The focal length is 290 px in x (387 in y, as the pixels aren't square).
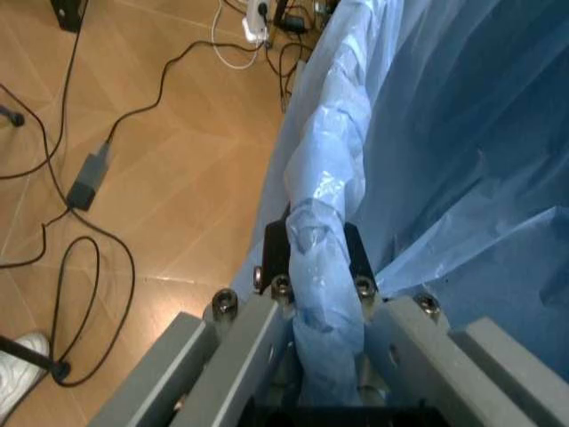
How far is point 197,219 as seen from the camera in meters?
0.90

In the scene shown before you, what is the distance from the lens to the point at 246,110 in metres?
1.07

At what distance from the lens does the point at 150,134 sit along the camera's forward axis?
3.101 ft

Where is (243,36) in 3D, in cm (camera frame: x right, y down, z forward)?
(-16.4, -55.8, 117.9)

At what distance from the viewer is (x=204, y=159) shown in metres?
0.97

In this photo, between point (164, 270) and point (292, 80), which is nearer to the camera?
point (164, 270)

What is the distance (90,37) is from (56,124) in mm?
291

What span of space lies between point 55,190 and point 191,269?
424mm

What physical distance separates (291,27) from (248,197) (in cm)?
64.5

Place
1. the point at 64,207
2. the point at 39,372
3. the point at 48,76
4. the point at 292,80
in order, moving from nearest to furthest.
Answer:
the point at 39,372 < the point at 64,207 < the point at 48,76 < the point at 292,80

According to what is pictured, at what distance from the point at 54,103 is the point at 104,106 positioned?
141mm

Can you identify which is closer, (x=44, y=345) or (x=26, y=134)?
(x=44, y=345)

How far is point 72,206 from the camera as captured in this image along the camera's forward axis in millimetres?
814

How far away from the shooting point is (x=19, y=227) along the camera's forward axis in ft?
2.52

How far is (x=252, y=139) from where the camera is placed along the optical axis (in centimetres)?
103.7

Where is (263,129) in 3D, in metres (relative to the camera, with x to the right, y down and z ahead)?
(-0.072, -0.242, 1.063)

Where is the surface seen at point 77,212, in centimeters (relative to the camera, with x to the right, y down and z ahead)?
(-58.8, -1.1, 81.6)

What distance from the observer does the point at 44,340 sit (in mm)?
697

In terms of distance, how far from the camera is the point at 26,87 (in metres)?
0.89

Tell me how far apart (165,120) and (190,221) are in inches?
11.49

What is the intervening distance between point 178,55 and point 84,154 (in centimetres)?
42.6

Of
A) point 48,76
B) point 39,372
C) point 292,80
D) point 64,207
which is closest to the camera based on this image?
point 39,372

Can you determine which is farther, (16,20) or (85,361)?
(16,20)
